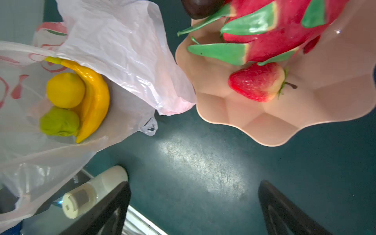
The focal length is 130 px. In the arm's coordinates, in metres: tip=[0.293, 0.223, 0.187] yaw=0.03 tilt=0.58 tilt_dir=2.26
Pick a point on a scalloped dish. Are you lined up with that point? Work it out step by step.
Scalloped dish: at (264, 126)
Going straight down, the gripper lands at: (224, 139)
Offset right in the picture ≈ 0.062 m
Offset up in the picture ≈ 0.032 m
Picture right, in the arm's axes = (cos(yaw), sin(yaw)) = (cos(0.03), sin(0.03)) = (1.000, 0.030)
Picture up, in the arm's axes = (-sin(yaw), cos(yaw)) = (-0.030, 1.000)
Move = offset right · picture right + offset up · picture up = 0.062 · (1.000, 0.030) + 0.032 · (-0.030, 1.000) = (0.061, 0.034) m
Target = tip + move = (0.293, 0.223) + (0.061, 0.034) = (0.354, 0.257) m
Distance to move = √(0.061² + 0.034²) = 0.070 m
Lined up (within 0.02 m)? 0.070 ≥ 0.02, so no
